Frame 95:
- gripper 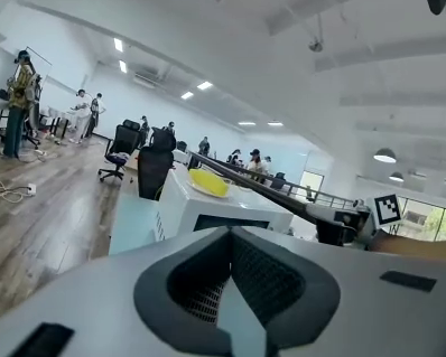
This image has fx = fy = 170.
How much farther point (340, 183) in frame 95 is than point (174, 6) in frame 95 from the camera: 3.03 m.
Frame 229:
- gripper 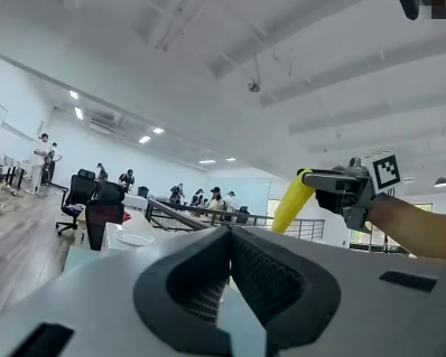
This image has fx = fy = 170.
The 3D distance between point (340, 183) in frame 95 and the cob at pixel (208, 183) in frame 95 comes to 5.41 m.
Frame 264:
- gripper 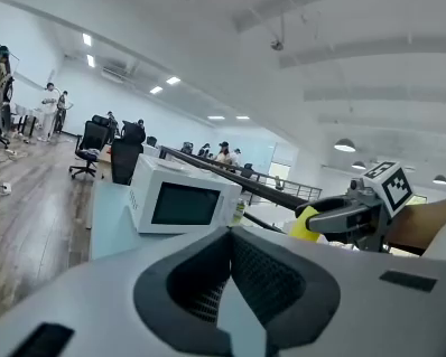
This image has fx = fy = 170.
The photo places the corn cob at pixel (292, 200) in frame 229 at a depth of 0.31 m.
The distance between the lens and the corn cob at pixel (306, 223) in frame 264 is 0.25 m.
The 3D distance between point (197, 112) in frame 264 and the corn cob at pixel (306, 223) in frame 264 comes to 5.27 m.
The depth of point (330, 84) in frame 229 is 2.51 m.
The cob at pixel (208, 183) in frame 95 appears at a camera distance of 0.51 m.
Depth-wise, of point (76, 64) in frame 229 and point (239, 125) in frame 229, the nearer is point (76, 64) in frame 229.
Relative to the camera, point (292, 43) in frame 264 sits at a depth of 2.46 m.
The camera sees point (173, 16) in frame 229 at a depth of 1.55 m.
